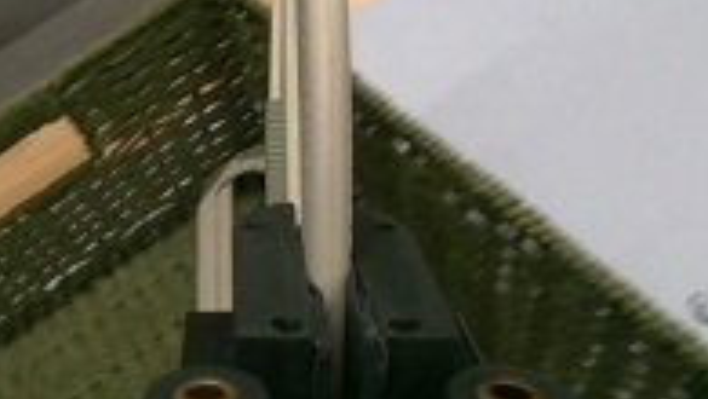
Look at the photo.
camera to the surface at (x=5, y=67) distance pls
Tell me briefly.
Maybe 154.7 cm.
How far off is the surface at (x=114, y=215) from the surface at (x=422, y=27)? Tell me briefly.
roughly 22.2 cm
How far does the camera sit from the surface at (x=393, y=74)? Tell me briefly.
About 46.8 cm from the camera.
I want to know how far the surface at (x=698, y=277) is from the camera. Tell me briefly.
Roughly 36.1 cm from the viewpoint.
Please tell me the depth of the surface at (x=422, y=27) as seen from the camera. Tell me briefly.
49.0 cm from the camera.
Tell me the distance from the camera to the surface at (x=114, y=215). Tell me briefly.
About 38.7 cm.
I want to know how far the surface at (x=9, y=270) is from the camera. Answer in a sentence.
The surface at (x=9, y=270) sits about 36.2 cm away.
